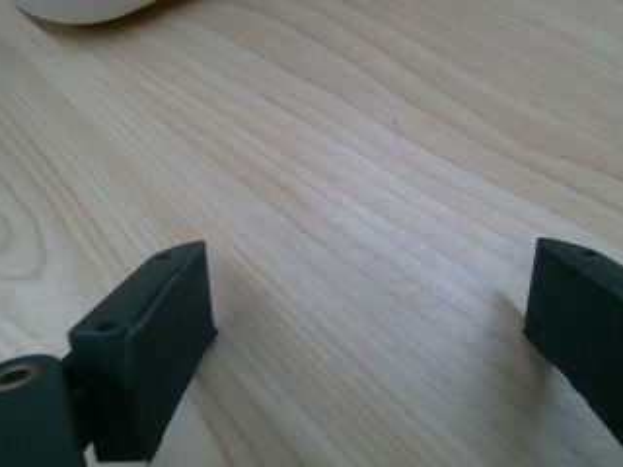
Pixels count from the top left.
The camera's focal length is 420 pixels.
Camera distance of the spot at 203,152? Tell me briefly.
That's 13.4 centimetres.
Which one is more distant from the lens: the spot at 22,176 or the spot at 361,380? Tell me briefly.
The spot at 22,176, by depth.
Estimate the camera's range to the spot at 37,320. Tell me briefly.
It's 11.0 centimetres away.
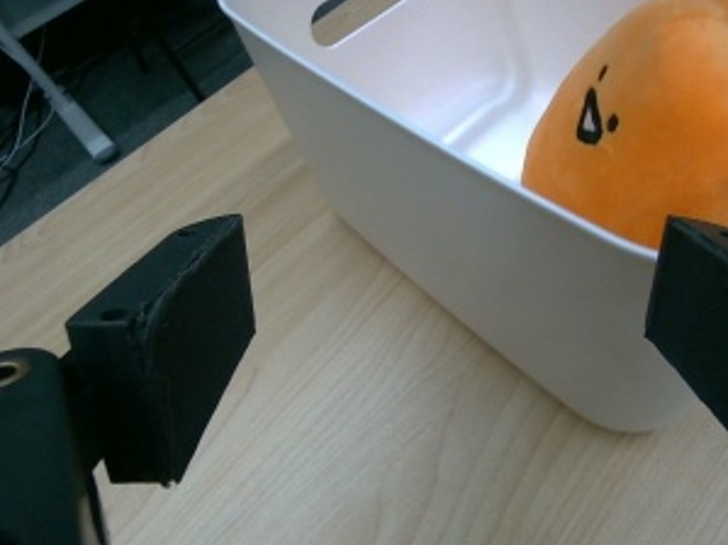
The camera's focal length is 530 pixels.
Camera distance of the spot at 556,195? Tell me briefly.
That's 19.9 centimetres.
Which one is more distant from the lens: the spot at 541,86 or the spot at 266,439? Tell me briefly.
The spot at 541,86, by depth.
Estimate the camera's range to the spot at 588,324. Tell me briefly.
It's 15.8 centimetres away.
